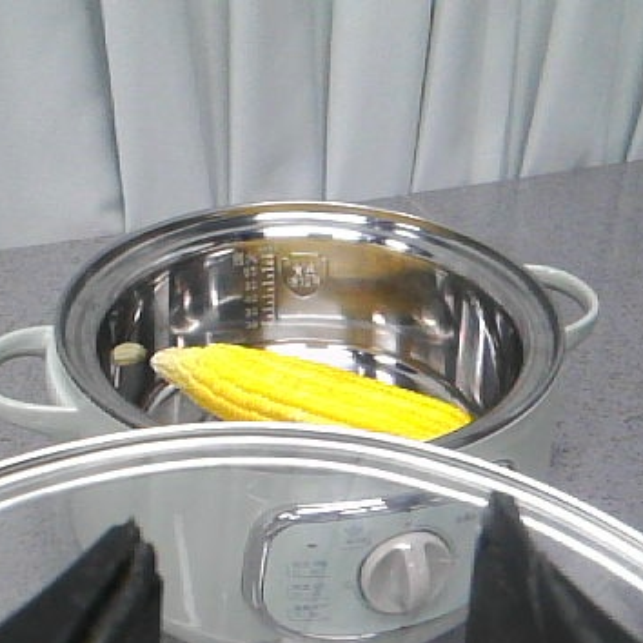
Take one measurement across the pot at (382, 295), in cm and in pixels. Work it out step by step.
Real span ≈ 22.9 cm
Edges: (59, 311), (568, 349)
Span in the image = √((568 − 59)² + (349 − 311)²) = 510 px
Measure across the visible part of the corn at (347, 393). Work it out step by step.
Real span ≈ 15.6 cm
Edges: (160, 374), (453, 405)
Span in the image = √((453 − 160)² + (405 − 374)²) = 295 px
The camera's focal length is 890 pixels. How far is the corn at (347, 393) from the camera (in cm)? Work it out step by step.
Depth = focal length × real span ÷ span in the image = 890 × 15.6 ÷ 295 = 47.1 cm
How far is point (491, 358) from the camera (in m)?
0.449
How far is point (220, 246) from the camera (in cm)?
49.7
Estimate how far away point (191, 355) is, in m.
0.469
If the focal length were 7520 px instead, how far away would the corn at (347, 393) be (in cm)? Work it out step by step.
Depth = focal length × real span ÷ span in the image = 7520 × 15.6 ÷ 295 = 397.7 cm
